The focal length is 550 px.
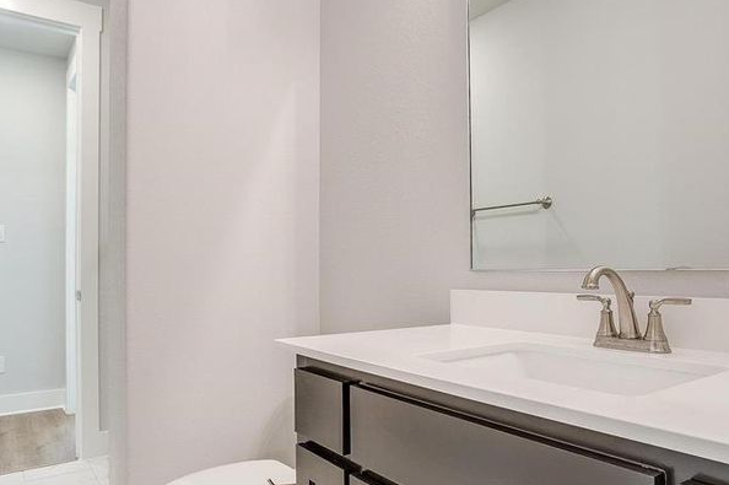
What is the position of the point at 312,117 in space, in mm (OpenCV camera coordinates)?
(-201, -488, 2232)

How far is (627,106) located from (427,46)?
2.40 feet

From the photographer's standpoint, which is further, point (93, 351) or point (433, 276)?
point (93, 351)

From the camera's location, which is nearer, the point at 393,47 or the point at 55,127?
the point at 393,47

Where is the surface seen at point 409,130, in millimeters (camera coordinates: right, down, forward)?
(148, -355, 1799)

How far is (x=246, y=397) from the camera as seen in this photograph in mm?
1957

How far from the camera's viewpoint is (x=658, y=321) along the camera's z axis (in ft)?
3.31

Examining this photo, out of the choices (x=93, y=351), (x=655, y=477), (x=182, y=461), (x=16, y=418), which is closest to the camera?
(x=655, y=477)

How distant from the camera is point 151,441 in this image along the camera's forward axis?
1.75 meters

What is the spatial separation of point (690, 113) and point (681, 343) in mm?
459

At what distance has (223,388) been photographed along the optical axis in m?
1.91

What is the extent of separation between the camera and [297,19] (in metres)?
2.21

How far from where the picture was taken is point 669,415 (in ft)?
1.87

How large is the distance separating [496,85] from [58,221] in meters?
3.61

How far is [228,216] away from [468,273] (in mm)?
895

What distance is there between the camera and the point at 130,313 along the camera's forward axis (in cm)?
176

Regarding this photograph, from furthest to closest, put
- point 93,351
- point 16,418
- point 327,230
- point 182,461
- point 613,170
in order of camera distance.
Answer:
point 16,418, point 93,351, point 327,230, point 182,461, point 613,170

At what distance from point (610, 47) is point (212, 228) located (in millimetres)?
1340

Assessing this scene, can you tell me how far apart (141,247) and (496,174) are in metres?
1.13

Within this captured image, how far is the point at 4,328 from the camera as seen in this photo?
152 inches

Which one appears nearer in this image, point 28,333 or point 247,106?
point 247,106

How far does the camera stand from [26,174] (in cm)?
396

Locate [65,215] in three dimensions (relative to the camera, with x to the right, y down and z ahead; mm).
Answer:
(-2120, -179, 4063)
